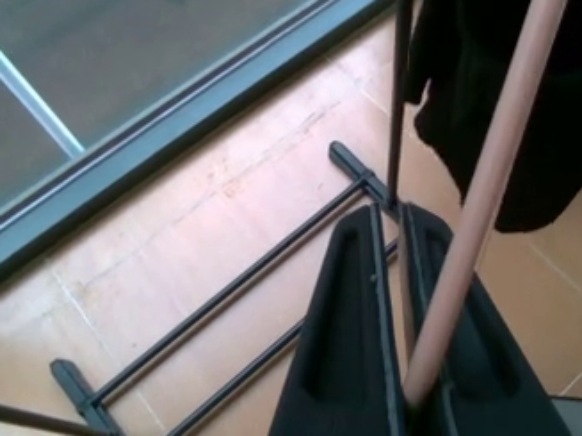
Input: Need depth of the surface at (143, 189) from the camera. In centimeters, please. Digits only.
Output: 137.8
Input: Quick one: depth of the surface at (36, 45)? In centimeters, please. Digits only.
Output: 115.0
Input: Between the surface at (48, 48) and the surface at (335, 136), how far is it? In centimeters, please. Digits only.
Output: 61.7
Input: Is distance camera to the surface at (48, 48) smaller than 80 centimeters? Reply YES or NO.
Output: NO
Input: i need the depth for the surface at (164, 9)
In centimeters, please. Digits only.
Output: 126.9
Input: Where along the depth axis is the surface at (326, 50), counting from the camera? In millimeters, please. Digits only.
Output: 1500
